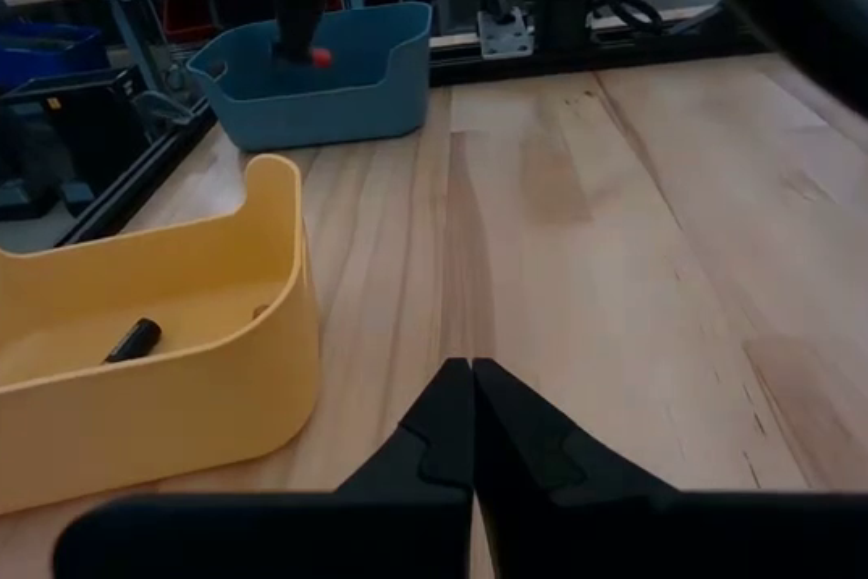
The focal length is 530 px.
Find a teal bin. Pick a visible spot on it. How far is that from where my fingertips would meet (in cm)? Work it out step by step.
Where the fingertips would meet: pixel (467, 384), depth ≈ 11.0 cm
Teal bin: pixel (283, 104), depth ≈ 42.8 cm
Ahead = object depth − fingertip depth = 42.8 − 11.0 = 31.8 cm
Right of the fingertips ≈ -12.1 cm
Down from the fingertips ≈ -17.4 cm
Distance = √(ahead² + right² + down²) = √(31.8² + (-12.1)² + (-17.4)²) = 38.2 cm
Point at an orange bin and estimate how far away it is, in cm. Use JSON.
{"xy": [36, 426], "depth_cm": 17.7}
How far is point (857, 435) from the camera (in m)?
0.196
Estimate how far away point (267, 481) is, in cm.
21.5
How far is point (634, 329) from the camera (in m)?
0.252
